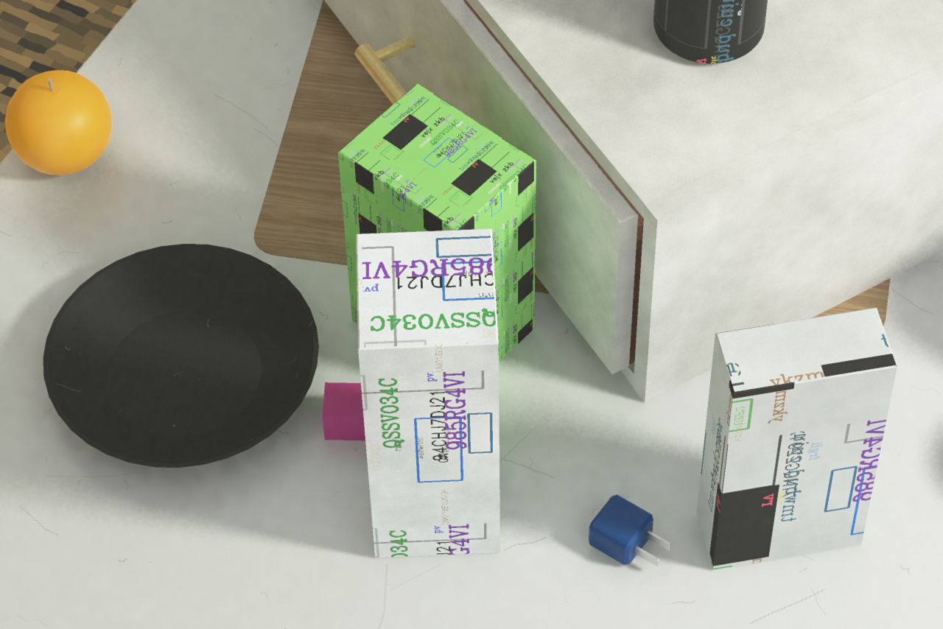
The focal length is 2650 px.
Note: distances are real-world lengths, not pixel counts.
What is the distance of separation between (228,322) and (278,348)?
0.131 feet

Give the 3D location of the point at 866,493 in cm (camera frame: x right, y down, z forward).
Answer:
(22.3, 10.1, 149.4)

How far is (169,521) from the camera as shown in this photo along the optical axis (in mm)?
1556

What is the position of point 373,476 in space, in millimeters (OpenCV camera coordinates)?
(-54, 90, 1469)

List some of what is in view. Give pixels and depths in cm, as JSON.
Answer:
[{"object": "block", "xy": [343, 412], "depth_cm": 157.0}]

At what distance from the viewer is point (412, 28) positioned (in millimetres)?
1646

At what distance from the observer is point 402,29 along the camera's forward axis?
65.56 inches

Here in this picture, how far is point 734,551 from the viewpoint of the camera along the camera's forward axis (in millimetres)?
1518

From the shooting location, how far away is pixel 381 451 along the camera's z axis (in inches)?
57.06

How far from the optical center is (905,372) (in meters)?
1.613

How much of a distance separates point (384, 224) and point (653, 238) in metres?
0.161

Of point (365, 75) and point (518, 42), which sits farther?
point (365, 75)

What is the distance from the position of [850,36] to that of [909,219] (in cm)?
13.7

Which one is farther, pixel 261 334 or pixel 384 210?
pixel 261 334

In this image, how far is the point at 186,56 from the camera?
1.774 meters

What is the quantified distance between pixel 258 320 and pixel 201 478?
0.375ft

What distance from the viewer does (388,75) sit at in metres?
1.636
